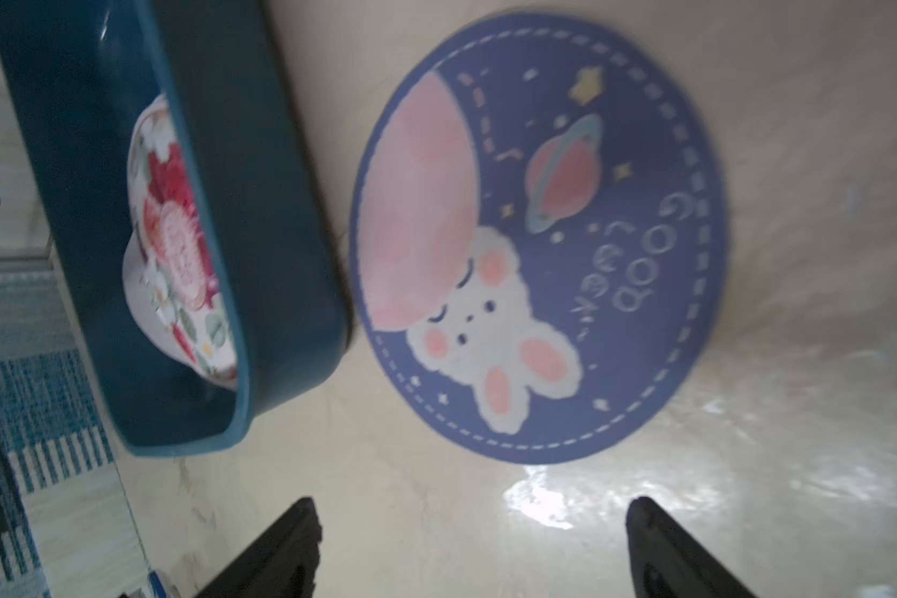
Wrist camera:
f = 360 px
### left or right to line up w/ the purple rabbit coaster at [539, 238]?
right

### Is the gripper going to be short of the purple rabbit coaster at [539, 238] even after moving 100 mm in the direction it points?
nope

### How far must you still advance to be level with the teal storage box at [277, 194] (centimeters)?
12.5 cm

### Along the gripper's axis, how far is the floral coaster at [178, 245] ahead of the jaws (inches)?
7.1 in

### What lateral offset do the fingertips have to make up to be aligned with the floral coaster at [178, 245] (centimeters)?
20.7 cm to the left

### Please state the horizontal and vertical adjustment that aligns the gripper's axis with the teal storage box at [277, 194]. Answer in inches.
4.0 in to the left; 2.3 in up

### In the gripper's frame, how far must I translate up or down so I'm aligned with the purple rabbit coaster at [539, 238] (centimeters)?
4.8 cm up

